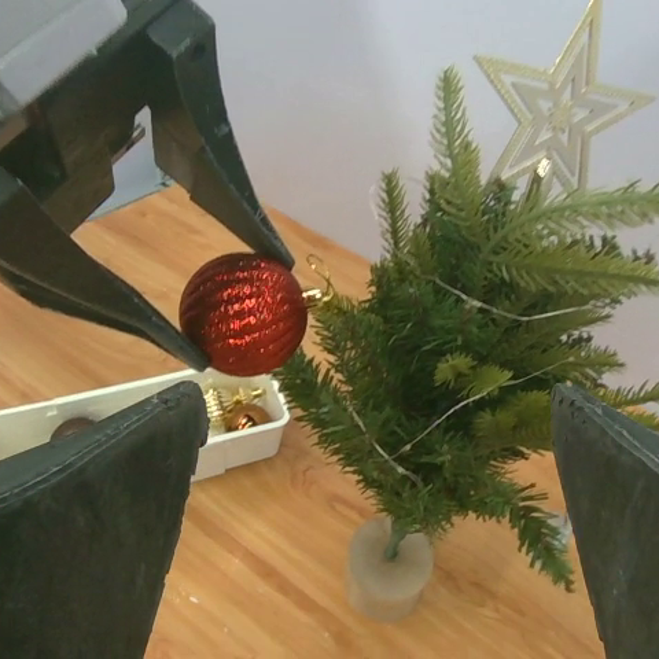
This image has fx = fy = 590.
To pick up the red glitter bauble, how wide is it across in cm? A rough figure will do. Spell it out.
five centimetres
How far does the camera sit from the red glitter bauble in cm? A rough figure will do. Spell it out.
twenty-five centimetres
